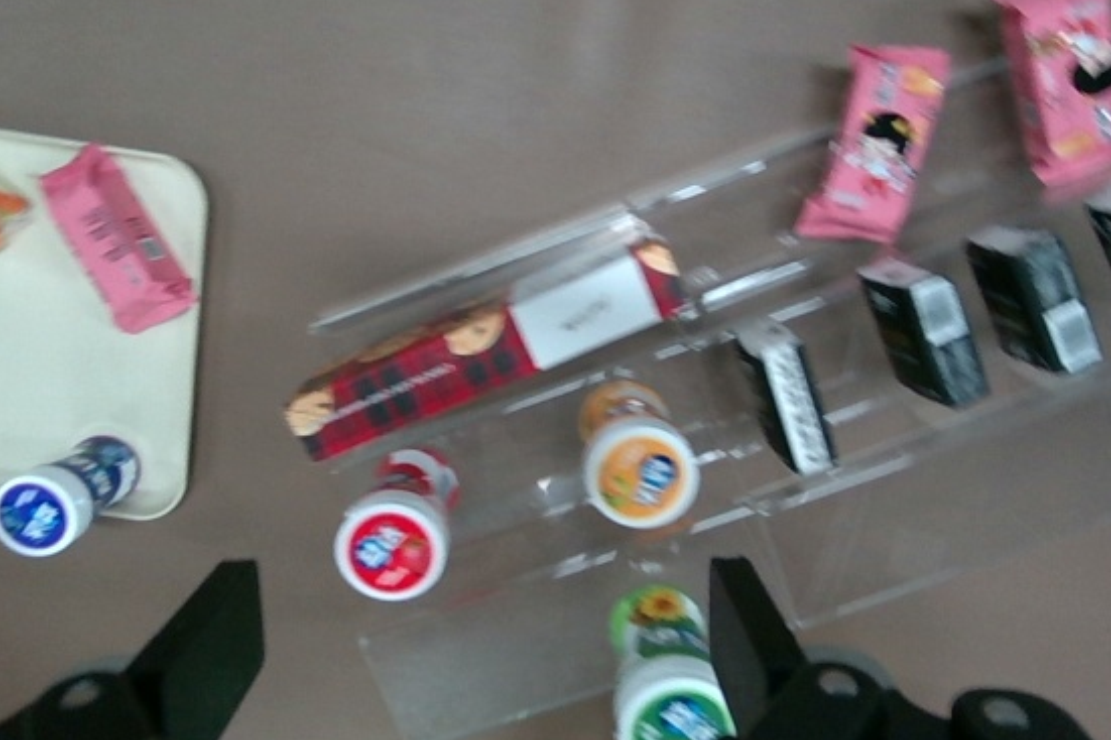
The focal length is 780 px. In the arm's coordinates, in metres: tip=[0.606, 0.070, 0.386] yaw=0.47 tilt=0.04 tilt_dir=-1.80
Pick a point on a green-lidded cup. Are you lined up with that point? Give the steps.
Green-lidded cup: at (670, 702)
Spot straight below the gripper: (539, 314)
Offset right in the image ≈ 0.059 m
Offset up in the image ≈ -0.154 m
Image right, in the arm's axes = (cos(yaw), sin(yaw)) = (cos(0.47), sin(0.47)) = (0.892, 0.453)
Image up, in the arm's axes = (-sin(yaw), cos(yaw)) = (-0.453, 0.892)
Move = offset right × image right + offset up × image up = 0.059 × (0.892, 0.453) + (-0.154) × (-0.453, 0.892) = (0.122, -0.111) m
Target = tip + move = (0.606, 0.070) + (0.122, -0.111) = (0.728, -0.041) m
Distance to move = √(0.122² + (-0.111)²) = 0.165 m
Lined up (within 0.02 m)? 0.165 ≥ 0.02, so no
